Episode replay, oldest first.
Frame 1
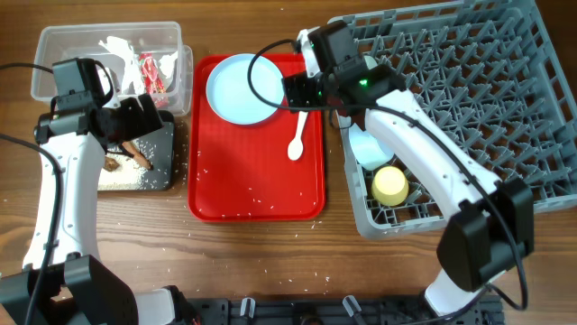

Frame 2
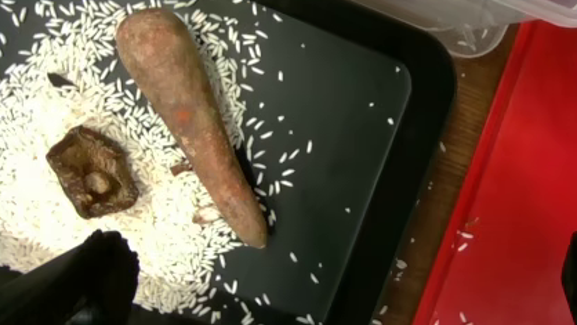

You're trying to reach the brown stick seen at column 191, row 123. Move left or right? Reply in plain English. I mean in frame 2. Left, judging by the image.
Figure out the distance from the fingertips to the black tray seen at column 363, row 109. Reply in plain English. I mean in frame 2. Something like 5.8 inches.
